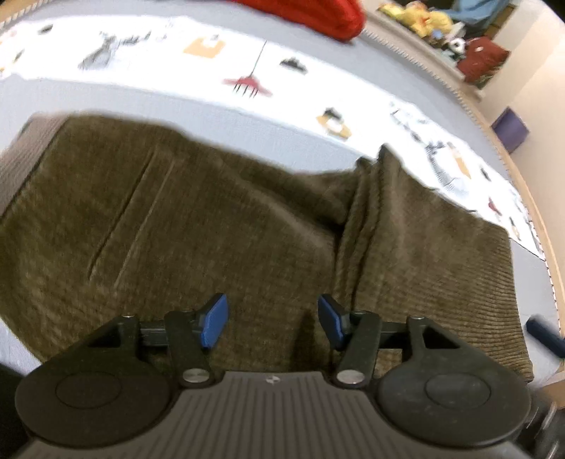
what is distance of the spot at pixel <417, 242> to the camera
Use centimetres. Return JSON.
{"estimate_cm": 20}
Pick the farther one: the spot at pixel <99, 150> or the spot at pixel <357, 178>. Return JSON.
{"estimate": "spot at pixel <357, 178>"}
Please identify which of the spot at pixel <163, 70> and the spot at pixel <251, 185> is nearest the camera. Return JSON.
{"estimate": "spot at pixel <251, 185>"}
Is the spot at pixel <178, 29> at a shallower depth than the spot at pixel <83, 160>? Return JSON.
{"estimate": false}
